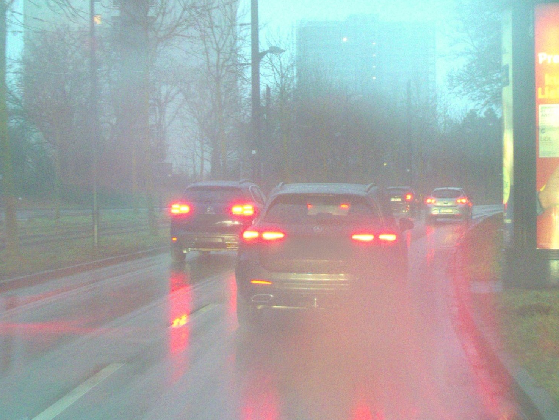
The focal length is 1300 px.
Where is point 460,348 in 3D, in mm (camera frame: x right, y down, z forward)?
(1813, 1374, 13008)

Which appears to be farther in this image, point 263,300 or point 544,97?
point 544,97

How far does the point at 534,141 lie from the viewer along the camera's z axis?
1816 centimetres

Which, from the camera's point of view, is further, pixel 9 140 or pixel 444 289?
pixel 9 140

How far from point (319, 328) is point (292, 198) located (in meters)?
1.34

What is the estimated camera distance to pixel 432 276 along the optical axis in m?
13.1

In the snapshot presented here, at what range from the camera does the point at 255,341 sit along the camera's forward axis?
13.2 meters

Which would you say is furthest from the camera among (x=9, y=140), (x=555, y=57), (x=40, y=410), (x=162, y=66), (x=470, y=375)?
(x=162, y=66)

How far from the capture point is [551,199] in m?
18.1

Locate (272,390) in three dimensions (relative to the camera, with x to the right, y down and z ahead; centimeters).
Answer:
(-7, 182, 1317)

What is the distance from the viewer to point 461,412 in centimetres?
1291

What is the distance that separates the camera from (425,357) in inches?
505

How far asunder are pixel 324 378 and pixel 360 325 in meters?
0.64

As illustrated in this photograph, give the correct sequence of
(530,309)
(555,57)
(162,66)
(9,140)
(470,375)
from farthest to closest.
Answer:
(162,66) → (9,140) → (555,57) → (530,309) → (470,375)

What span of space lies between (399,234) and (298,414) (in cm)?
207

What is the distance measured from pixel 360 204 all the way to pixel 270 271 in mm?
1141

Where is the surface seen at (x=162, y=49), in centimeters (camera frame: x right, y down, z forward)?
(-300, -406, 3327)

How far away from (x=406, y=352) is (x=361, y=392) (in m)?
0.61

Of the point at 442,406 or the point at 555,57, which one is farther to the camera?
the point at 555,57

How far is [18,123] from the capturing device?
74.3 ft

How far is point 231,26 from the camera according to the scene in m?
42.1

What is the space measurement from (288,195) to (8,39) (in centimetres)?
1091

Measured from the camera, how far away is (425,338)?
13.0 m
